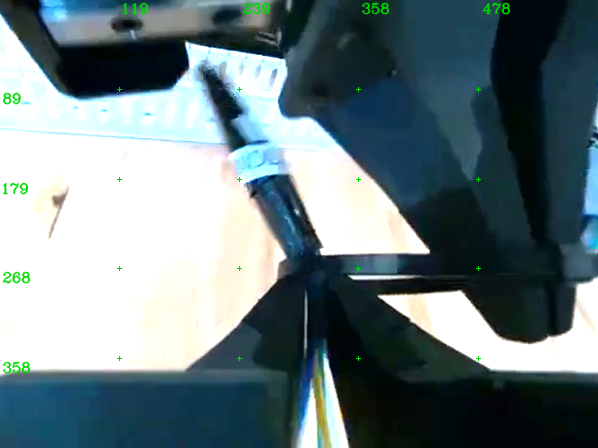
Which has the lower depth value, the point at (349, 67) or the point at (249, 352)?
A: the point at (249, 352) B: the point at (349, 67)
A
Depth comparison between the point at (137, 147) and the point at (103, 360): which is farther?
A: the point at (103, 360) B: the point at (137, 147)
B
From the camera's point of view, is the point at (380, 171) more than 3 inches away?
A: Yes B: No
A
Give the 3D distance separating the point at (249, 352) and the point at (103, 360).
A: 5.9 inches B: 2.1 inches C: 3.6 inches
A
